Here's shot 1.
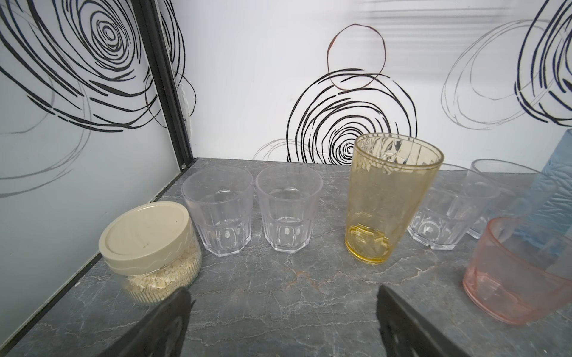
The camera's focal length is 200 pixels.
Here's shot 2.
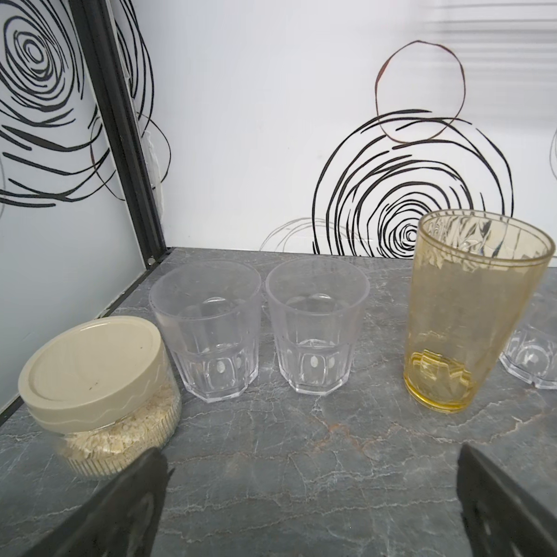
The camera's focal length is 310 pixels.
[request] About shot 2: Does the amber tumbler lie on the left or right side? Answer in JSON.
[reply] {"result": "right"}
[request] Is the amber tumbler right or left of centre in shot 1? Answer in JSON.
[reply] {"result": "right"}
